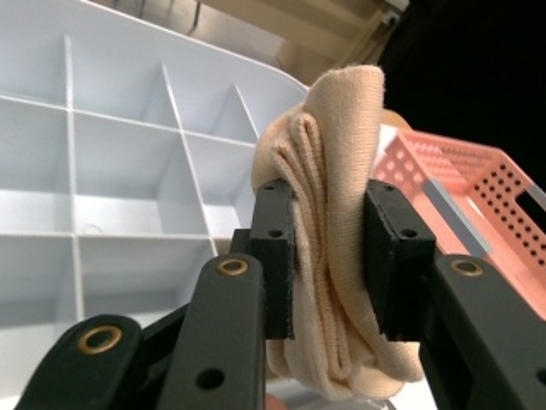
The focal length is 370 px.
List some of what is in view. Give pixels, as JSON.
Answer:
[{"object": "organiser", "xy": [55, 171]}, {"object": "cloth", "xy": [328, 161]}]

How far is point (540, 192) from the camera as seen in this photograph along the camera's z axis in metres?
0.496

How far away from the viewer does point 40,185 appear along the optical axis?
0.223 m

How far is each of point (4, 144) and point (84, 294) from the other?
90mm

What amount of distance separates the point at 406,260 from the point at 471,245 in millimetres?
264

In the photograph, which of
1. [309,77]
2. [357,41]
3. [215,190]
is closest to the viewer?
[215,190]

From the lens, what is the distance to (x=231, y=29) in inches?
90.34

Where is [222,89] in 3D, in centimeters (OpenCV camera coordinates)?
(-4.1, -9.5, 30.7)

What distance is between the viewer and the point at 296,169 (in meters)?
0.102

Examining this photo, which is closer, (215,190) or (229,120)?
(215,190)

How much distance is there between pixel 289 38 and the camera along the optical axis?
1.694 m

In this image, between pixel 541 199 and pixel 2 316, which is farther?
pixel 541 199

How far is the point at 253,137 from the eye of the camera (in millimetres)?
278

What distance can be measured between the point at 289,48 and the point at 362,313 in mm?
2383

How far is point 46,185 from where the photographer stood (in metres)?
0.225

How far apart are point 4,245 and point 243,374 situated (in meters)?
0.141

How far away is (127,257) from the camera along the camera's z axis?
0.589 feet

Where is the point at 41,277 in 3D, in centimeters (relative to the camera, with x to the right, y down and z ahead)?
(-10.3, 3.2, 16.9)
